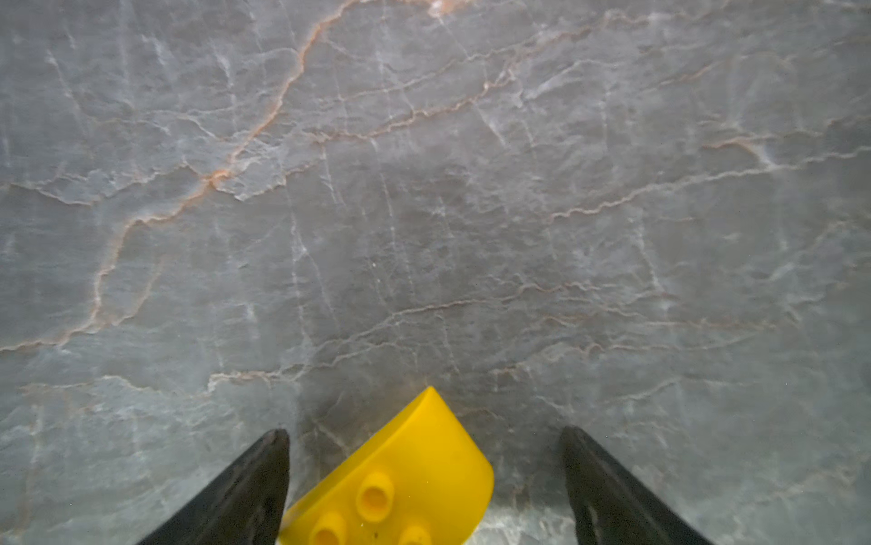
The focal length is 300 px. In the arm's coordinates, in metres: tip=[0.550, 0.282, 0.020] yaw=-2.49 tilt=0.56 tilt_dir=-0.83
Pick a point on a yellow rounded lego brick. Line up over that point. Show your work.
Yellow rounded lego brick: at (401, 481)
Spot straight below the gripper: (428, 446)
Offset right in the picture ≈ -0.007 m
Offset up in the picture ≈ -0.004 m
Picture right, in the arm's axes = (cos(yaw), sin(yaw)) = (cos(-2.49), sin(-2.49)) = (-0.795, -0.606)
Picture up, in the arm's axes = (-sin(yaw), cos(yaw)) = (0.606, -0.795)
Move = offset right × picture right + offset up × picture up = -0.007 × (-0.795, -0.606) + (-0.004) × (0.606, -0.795) = (0.003, 0.007) m
New position = tip + move = (0.550, 0.282) + (0.003, 0.007) = (0.553, 0.289) m
Distance to move = √(0.003² + 0.007²) = 0.008 m
Lined up before moving (within 0.02 m)? 0.008 < 0.02, so yes
